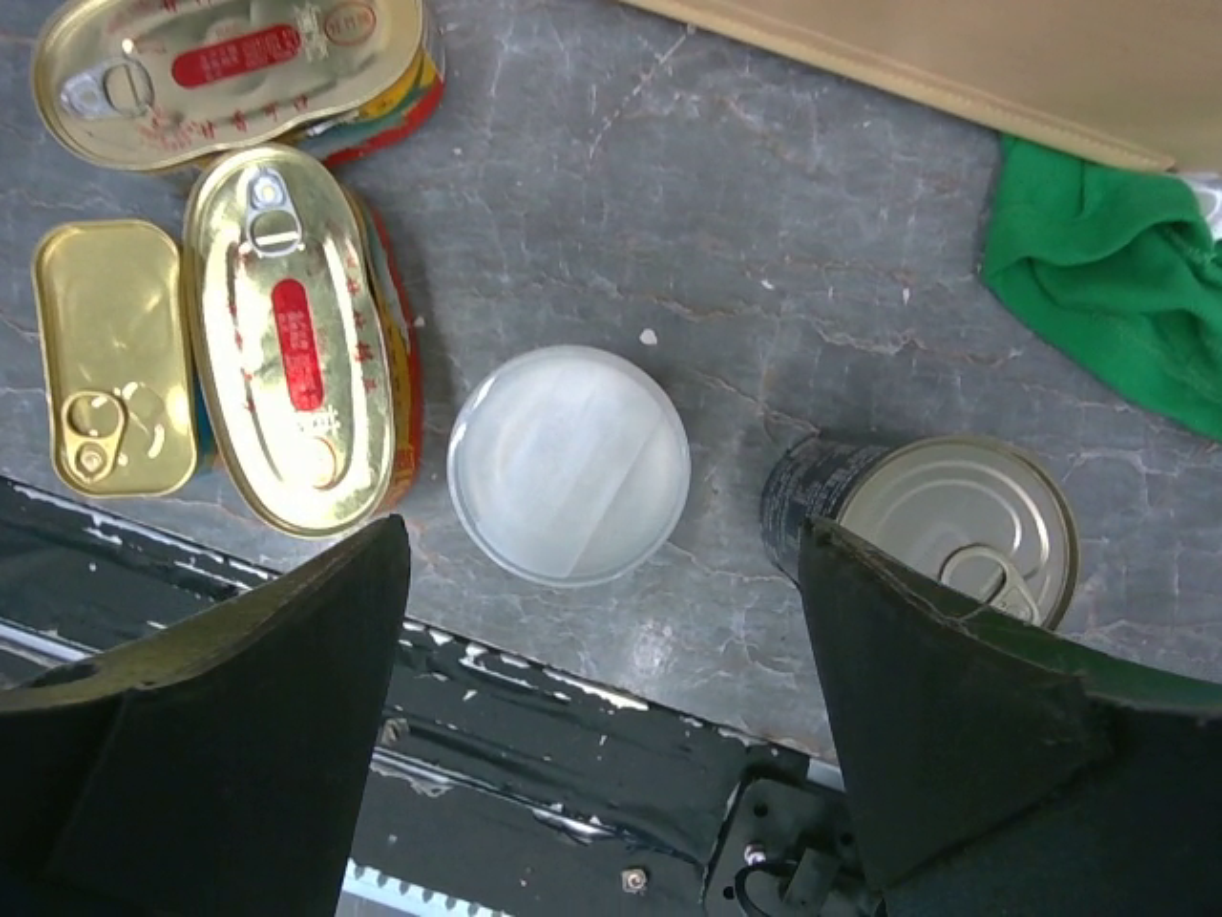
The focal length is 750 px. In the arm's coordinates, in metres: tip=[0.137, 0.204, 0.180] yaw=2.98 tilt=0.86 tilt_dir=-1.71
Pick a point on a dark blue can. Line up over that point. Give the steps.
Dark blue can: at (936, 526)
Going straight down, the gripper lands at: (608, 517)
Gap right in the picture ≈ 0.096 m
Gap up in the picture ≈ -0.005 m
Picture right, in the arm's axes = (cos(yaw), sin(yaw)) = (cos(2.98), sin(2.98)) = (-0.987, 0.161)
Picture up, in the arm's axes = (-sin(yaw), cos(yaw)) = (-0.161, -0.987)
Move = gap right × picture right + gap up × picture up = 0.096 × (-0.987, 0.161) + (-0.005) × (-0.161, -0.987) = (-0.094, 0.020) m
New position = tip + move = (0.137, 0.204) + (-0.094, 0.020) = (0.043, 0.224) m
Distance to move = √((-0.094)² + 0.020²) = 0.096 m
Lined up to begin with (within 0.02 m)? 0.096 ≥ 0.02, so no
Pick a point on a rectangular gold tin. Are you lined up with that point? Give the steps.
Rectangular gold tin: at (111, 354)
Going straight down, the gripper lands at: (608, 517)
Gap right in the picture ≈ -0.186 m
Gap up in the picture ≈ 0.053 m
Picture right, in the arm's axes = (cos(yaw), sin(yaw)) = (cos(2.98), sin(2.98)) = (-0.987, 0.161)
Picture up, in the arm's axes = (-sin(yaw), cos(yaw)) = (-0.161, -0.987)
Move = gap right × picture right + gap up × picture up = -0.186 × (-0.987, 0.161) + 0.053 × (-0.161, -0.987) = (0.175, -0.082) m
New position = tip + move = (0.137, 0.204) + (0.175, -0.082) = (0.312, 0.122) m
Distance to move = √(0.175² + (-0.082)²) = 0.193 m
Lined up (within 0.02 m)? 0.193 ≥ 0.02, so no
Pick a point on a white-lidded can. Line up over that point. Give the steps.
White-lidded can: at (569, 465)
Going straight down, the gripper lands at: (608, 517)
Gap right in the picture ≈ -0.010 m
Gap up in the picture ≈ 0.015 m
Picture right, in the arm's axes = (cos(yaw), sin(yaw)) = (cos(2.98), sin(2.98)) = (-0.987, 0.161)
Picture up, in the arm's axes = (-sin(yaw), cos(yaw)) = (-0.161, -0.987)
Move = gap right × picture right + gap up × picture up = -0.010 × (-0.987, 0.161) + 0.015 × (-0.161, -0.987) = (0.007, -0.016) m
New position = tip + move = (0.137, 0.204) + (0.007, -0.016) = (0.144, 0.188) m
Distance to move = √(0.007² + (-0.016)²) = 0.017 m
Lined up to begin with (within 0.02 m)? 0.017 < 0.02, so yes
